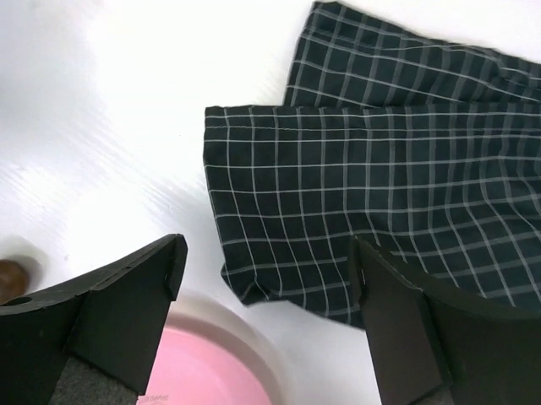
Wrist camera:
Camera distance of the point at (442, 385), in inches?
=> 2.7
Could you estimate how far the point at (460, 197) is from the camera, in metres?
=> 0.251
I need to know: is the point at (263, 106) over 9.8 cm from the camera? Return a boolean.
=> True
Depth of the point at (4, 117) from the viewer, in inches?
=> 8.4
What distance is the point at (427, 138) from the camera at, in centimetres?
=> 23.7
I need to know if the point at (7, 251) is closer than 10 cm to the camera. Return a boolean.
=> False
